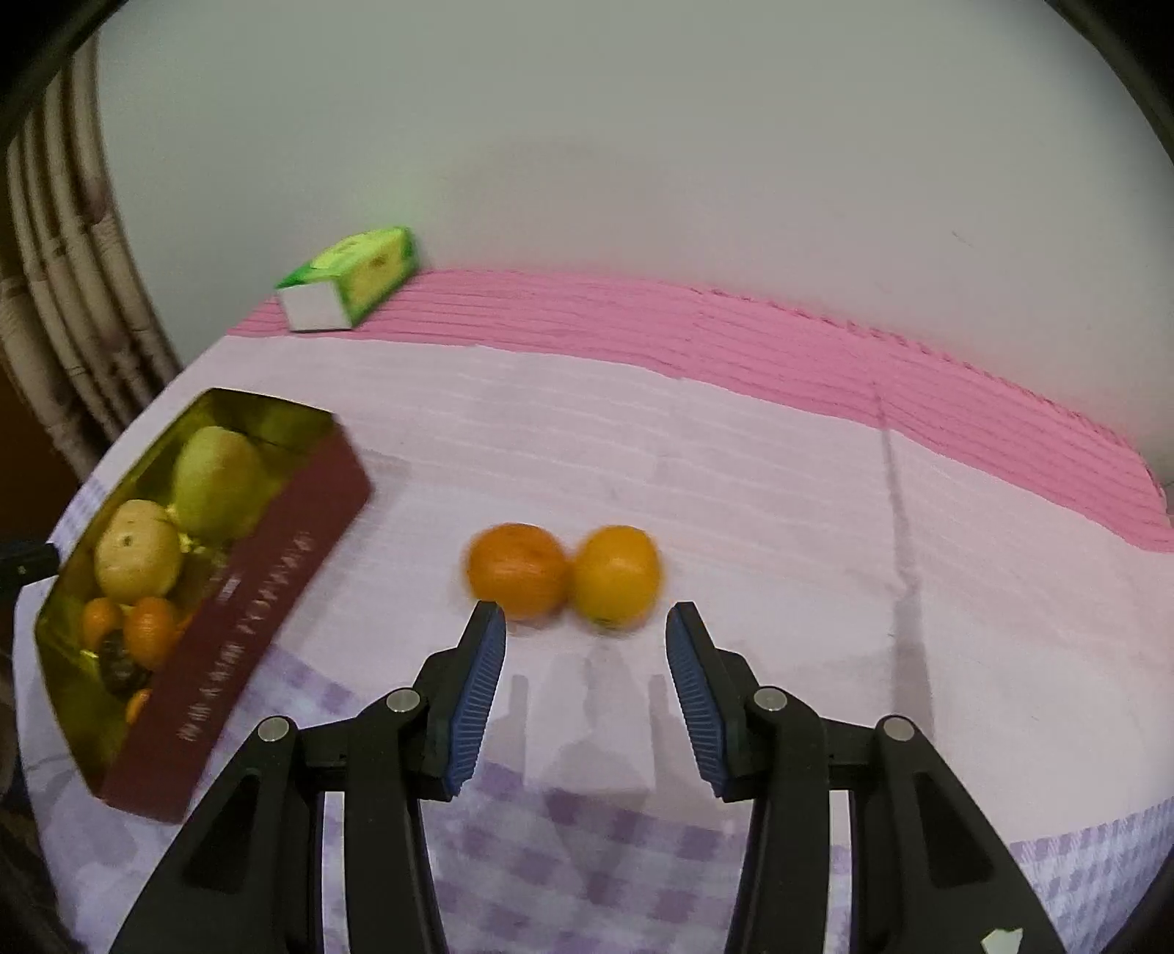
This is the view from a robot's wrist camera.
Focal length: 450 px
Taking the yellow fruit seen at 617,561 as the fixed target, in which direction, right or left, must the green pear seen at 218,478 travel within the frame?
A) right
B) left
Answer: A) right
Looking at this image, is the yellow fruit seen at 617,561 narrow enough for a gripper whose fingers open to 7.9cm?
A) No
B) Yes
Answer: B) Yes
